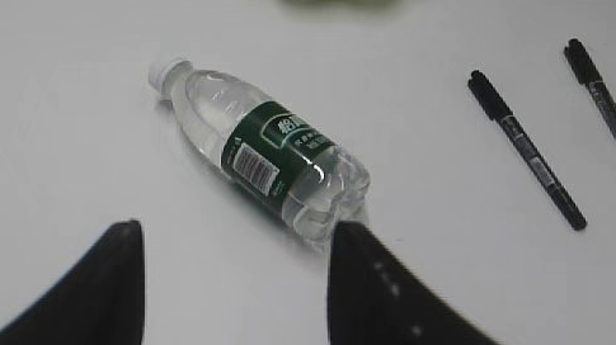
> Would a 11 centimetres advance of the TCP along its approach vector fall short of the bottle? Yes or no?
yes
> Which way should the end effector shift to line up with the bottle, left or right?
right
